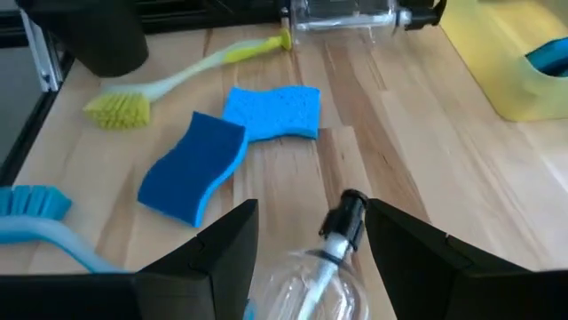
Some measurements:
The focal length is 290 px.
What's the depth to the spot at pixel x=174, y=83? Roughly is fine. 35 cm
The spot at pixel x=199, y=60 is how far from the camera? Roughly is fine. 37 cm
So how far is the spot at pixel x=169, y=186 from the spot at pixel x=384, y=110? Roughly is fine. 24 cm
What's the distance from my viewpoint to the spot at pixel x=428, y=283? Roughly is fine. 7 cm
